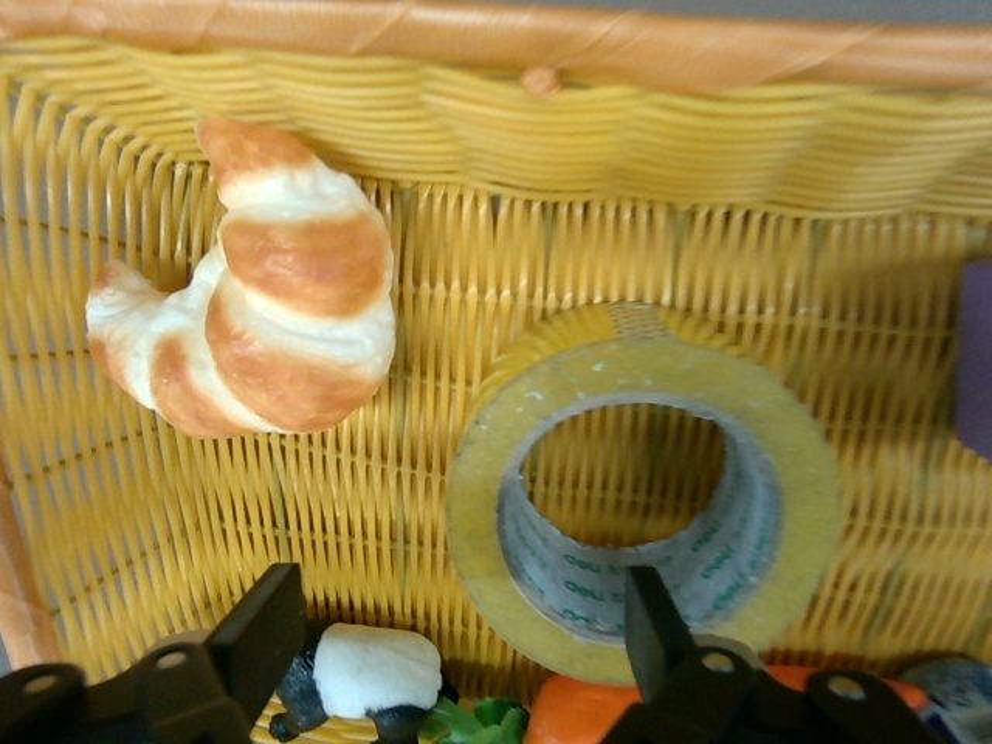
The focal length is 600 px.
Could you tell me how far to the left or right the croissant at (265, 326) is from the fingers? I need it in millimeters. 52 millimeters to the left
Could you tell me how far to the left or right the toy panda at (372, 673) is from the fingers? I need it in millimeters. 37 millimeters to the left
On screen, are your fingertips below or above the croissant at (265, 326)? below
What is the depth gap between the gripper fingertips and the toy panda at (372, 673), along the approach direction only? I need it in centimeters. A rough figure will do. 5 centimeters
